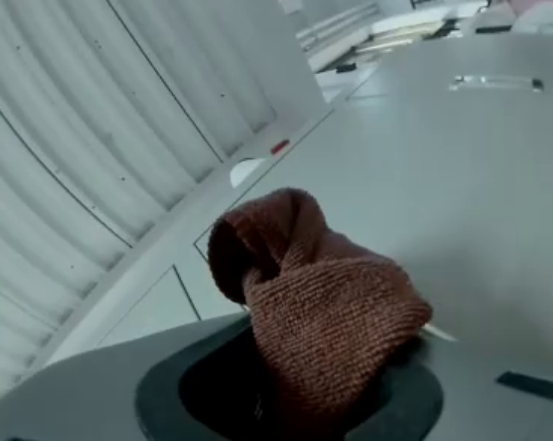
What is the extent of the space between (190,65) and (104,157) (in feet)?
2.17

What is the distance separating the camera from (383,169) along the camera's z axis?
0.17 meters

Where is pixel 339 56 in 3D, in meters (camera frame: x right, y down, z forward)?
(1.158, -2.976, 3.461)

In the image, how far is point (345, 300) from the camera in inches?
2.78

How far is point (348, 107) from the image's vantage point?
27.6 cm

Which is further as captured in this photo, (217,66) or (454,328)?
(217,66)

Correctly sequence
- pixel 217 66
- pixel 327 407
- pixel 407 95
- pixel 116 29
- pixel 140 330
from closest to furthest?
pixel 327 407
pixel 140 330
pixel 407 95
pixel 116 29
pixel 217 66

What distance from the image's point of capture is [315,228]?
9.5 cm

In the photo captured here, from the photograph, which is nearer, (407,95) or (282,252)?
(282,252)

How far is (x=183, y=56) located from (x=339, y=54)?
371.7 centimetres

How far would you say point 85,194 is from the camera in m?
0.93

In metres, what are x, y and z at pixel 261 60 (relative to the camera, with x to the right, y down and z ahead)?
(-0.087, -0.908, 1.116)

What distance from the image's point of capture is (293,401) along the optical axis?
0.233ft

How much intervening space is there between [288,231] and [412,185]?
0.11m

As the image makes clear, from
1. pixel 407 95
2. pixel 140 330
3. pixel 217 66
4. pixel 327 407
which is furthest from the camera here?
pixel 217 66

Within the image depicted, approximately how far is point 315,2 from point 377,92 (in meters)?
4.68

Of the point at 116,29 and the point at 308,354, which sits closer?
the point at 308,354

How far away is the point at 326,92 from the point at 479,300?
77.16 inches

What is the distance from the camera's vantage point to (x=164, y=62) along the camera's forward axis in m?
0.95

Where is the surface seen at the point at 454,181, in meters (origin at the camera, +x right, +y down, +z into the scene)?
(0.117, -0.024, 0.126)

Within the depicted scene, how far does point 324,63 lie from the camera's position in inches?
133.23

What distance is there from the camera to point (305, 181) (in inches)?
8.28

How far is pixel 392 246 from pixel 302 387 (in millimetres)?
91
